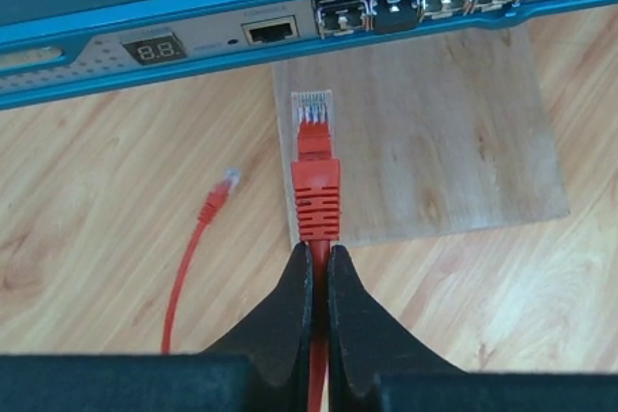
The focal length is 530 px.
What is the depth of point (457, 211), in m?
0.420
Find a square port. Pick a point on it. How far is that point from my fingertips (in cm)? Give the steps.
Where the fingertips would meet: at (321, 263), depth ≈ 14.9 cm
Square port: at (272, 30), depth ≈ 16.2 cm
Forward = object depth - fingertip depth = 16.2 - 14.9 = 1.3 cm
Right of the fingertips ≈ -1.5 cm
Down from the fingertips ≈ -6.9 cm
Distance = sqrt(forward^2 + right^2 + down^2) = sqrt(1.3^2 + (-1.5)^2 + (-6.9)^2) = 7.2 cm
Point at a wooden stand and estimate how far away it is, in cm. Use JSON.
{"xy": [444, 144], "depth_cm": 43.3}
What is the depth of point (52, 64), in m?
0.152
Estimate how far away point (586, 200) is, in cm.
43.0
